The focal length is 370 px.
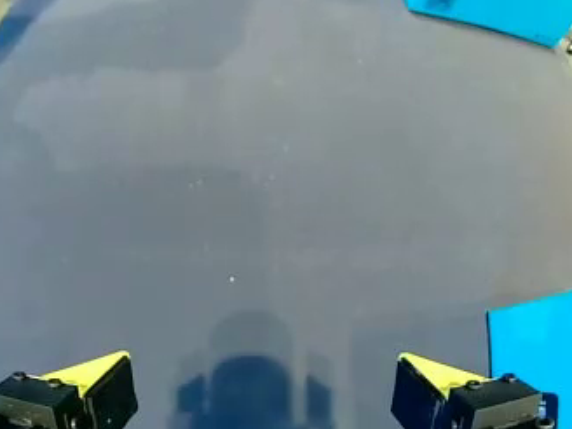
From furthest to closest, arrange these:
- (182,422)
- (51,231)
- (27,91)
1. (27,91)
2. (51,231)
3. (182,422)

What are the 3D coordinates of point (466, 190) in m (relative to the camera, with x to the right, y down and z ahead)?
(0.193, -0.026, 0.359)

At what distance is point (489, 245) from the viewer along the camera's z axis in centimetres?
34.2

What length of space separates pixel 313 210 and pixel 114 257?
0.617ft

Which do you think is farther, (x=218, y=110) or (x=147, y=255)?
(x=218, y=110)

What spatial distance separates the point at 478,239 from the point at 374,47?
0.258 metres

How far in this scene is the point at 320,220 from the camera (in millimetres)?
335

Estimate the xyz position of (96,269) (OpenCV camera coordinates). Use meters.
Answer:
(-0.172, 0.050, 0.301)

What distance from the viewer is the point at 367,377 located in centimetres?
29.1

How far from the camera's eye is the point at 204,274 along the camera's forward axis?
309 mm

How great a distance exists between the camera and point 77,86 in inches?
14.43

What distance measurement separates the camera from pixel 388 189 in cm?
35.1

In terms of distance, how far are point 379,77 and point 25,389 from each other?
1.398 feet

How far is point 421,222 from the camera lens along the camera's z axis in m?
0.343

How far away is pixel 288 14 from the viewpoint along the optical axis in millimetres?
423

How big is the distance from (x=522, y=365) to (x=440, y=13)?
46.7 centimetres

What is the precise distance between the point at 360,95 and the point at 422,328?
252 mm

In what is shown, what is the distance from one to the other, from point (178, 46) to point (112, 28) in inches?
4.28

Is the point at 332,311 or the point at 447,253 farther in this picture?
the point at 447,253

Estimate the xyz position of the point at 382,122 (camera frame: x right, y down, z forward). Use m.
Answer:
(0.104, -0.098, 0.376)

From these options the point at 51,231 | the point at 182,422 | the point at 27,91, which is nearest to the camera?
the point at 182,422

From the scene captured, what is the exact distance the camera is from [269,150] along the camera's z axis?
354 mm
